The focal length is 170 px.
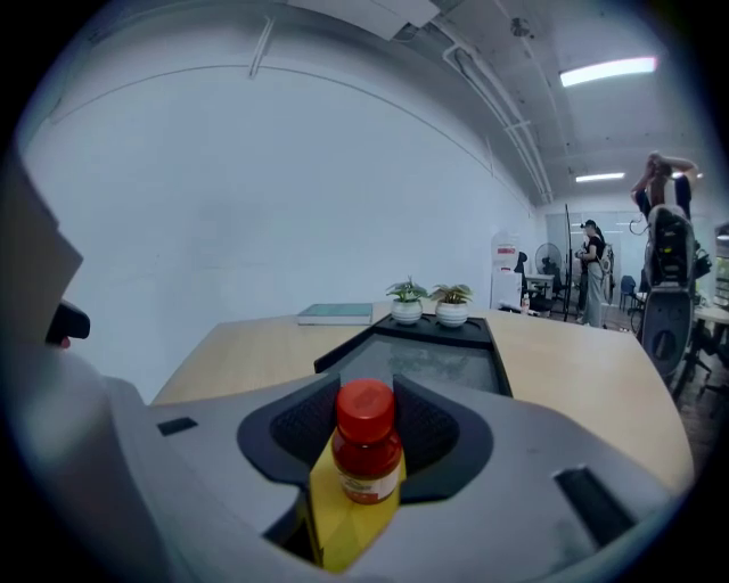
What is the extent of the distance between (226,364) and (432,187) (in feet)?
4.907

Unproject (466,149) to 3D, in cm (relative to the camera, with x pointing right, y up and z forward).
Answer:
(112.1, 153.9, 142.6)

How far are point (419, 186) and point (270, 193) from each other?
0.952 meters

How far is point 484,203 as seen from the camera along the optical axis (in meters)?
1.629

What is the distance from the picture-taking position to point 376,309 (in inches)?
29.62

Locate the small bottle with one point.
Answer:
(367, 446)

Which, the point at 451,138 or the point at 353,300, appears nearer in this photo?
the point at 353,300

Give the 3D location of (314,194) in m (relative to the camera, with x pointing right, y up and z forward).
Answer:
(-0.236, 0.445, 0.732)

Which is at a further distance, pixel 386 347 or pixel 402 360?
pixel 386 347

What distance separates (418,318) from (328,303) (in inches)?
22.06

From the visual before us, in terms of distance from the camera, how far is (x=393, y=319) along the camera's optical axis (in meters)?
0.353

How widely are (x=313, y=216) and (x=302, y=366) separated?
2.141 ft

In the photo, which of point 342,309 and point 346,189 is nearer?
point 342,309

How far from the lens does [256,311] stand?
651 millimetres

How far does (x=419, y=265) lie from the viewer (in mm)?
1111

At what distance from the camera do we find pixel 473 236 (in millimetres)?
1491

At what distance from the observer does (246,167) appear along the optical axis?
1.855ft

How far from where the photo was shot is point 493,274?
180.1 cm
